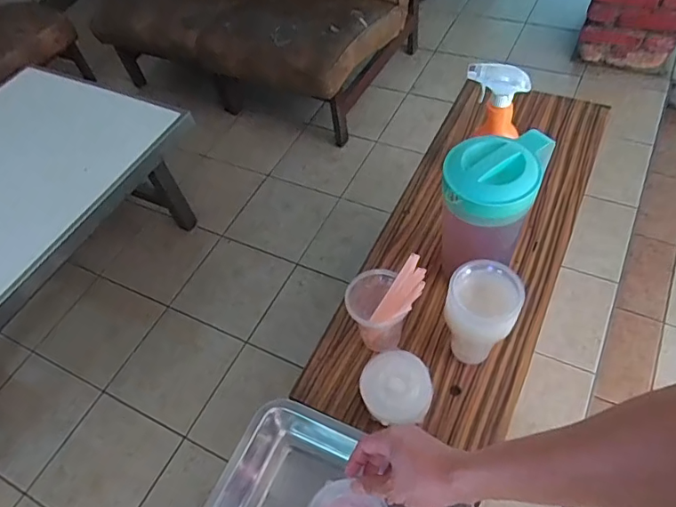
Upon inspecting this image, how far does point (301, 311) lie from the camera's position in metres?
1.503

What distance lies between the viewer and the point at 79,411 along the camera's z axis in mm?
1401

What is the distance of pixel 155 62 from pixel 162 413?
1.444 meters

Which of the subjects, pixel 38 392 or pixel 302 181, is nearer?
pixel 38 392

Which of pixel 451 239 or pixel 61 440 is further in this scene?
pixel 61 440

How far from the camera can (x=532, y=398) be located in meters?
1.266

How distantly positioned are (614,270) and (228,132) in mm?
1375

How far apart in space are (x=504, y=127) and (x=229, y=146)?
1.243 meters

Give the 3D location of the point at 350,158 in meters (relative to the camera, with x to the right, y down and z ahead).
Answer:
(0.043, -0.338, 1.832)

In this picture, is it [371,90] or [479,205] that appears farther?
[371,90]

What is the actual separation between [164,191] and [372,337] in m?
1.081

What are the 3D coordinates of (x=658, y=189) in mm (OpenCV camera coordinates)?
(1021, -202, 1636)

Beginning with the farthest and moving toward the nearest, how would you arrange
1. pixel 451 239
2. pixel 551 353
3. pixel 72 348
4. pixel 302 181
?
pixel 302 181, pixel 72 348, pixel 551 353, pixel 451 239

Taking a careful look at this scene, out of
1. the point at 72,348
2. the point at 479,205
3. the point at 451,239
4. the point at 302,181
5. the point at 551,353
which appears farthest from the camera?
the point at 302,181

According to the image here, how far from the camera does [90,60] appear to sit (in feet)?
6.851

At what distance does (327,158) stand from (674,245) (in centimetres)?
113.8

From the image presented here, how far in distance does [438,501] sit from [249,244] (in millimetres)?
1252

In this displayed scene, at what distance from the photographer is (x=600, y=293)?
141.5cm

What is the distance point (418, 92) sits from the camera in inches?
77.28

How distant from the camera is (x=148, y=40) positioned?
187.5 cm

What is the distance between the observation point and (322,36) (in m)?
1.581

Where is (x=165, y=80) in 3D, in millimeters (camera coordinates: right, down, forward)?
(-729, -732, 2176)

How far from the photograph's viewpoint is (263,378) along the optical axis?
4.479 ft
